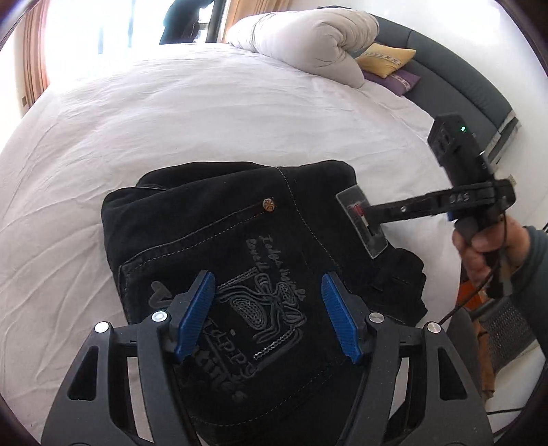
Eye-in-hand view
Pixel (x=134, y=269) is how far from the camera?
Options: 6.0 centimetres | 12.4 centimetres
12.4 centimetres
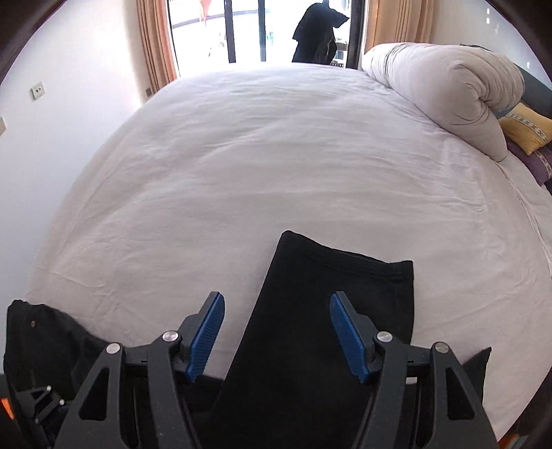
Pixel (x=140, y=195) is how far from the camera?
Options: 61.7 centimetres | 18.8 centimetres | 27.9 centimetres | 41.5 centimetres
27.9 centimetres
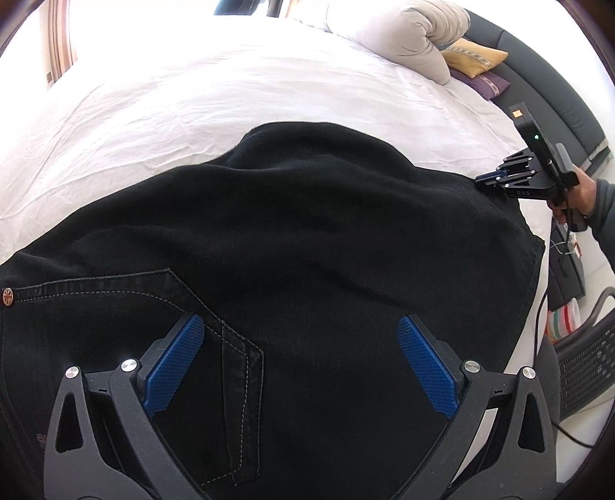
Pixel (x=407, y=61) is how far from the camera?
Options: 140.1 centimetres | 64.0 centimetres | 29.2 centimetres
64.0 centimetres
